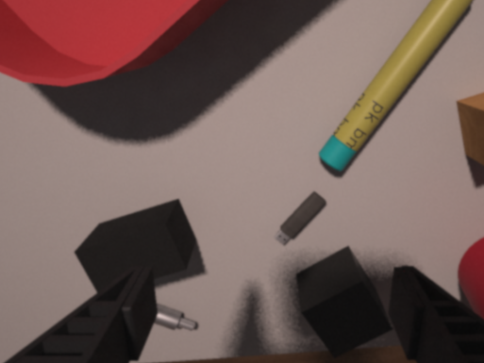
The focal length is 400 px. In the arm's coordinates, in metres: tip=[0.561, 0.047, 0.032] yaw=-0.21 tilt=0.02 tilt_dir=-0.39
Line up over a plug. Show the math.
Plug: at (300, 218)
Spot straight below the gripper: (268, 151)
Offset right in the picture ≈ 0.018 m
Offset up in the picture ≈ -0.038 m
Picture right, in the arm's axes = (cos(yaw), sin(yaw)) = (cos(-0.21), sin(-0.21)) = (0.978, -0.208)
Picture up, in the arm's axes = (-sin(yaw), cos(yaw)) = (0.208, 0.978)
Move = offset right × picture right + offset up × picture up = 0.018 × (0.978, -0.208) + (-0.038) × (0.208, 0.978) = (0.010, -0.041) m
Target = tip + move = (0.561, 0.047) + (0.010, -0.041) = (0.571, 0.006) m
Distance to move = √(0.010² + (-0.041)²) = 0.042 m
Lined up before moving (within 0.02 m)? 0.042 ≥ 0.02, so no
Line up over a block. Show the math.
Block: at (139, 244)
Spot straight below the gripper: (268, 151)
Offset right in the picture ≈ -0.066 m
Offset up in the picture ≈ -0.039 m
Picture right, in the arm's axes = (cos(yaw), sin(yaw)) = (cos(-0.21), sin(-0.21)) = (0.978, -0.208)
Picture up, in the arm's axes = (-sin(yaw), cos(yaw)) = (0.208, 0.978)
Move = offset right × picture right + offset up × picture up = -0.066 × (0.978, -0.208) + (-0.039) × (0.208, 0.978) = (-0.073, -0.024) m
Target = tip + move = (0.561, 0.047) + (-0.073, -0.024) = (0.488, 0.023) m
Distance to move = √((-0.073)² + (-0.024)²) = 0.077 m
Lined up before moving (within 0.02 m)? 0.077 ≥ 0.02, so no
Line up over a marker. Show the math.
Marker: at (407, 59)
Spot straight below the gripper: (268, 151)
Offset right in the picture ≈ 0.067 m
Offset up in the picture ≈ 0.050 m
Picture right, in the arm's axes = (cos(yaw), sin(yaw)) = (cos(-0.21), sin(-0.21)) = (0.978, -0.208)
Picture up, in the arm's axes = (-sin(yaw), cos(yaw)) = (0.208, 0.978)
Move = offset right × picture right + offset up × picture up = 0.067 × (0.978, -0.208) + 0.050 × (0.208, 0.978) = (0.076, 0.035) m
Target = tip + move = (0.561, 0.047) + (0.076, 0.035) = (0.637, 0.082) m
Distance to move = √(0.076² + 0.035²) = 0.084 m
Lined up before moving (within 0.02 m)? 0.084 ≥ 0.02, so no
